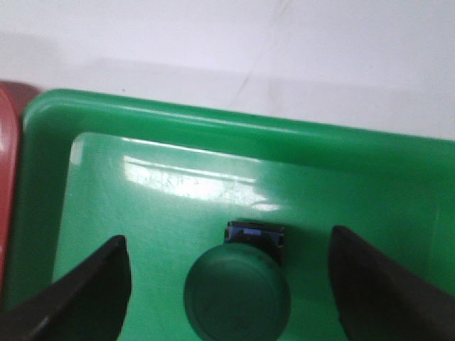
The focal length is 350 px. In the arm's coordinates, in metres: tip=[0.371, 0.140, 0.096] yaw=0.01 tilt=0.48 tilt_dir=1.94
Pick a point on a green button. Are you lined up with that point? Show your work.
Green button: pixel (237, 295)
Where the gripper would land: (237, 254)
Offset right in the image ≈ 0.000 m
Offset up in the image ≈ -0.013 m
Image right, in the arm's axes = (cos(yaw), sin(yaw)) = (cos(0.01), sin(0.01)) = (1.000, 0.010)
Image up, in the arm's axes = (-sin(yaw), cos(yaw)) = (-0.010, 1.000)
Move = offset right × image right + offset up × image up = 0.000 × (1.000, 0.010) + (-0.013) × (-0.010, 1.000) = (0.000, -0.013) m
Goal = tip + move = (0.371, 0.140) + (0.000, -0.013) = (0.371, 0.127) m
Length of the move = √(0.000² + (-0.013)²) = 0.013 m
Lined up (within 0.02 m)? 0.013 < 0.02, so yes
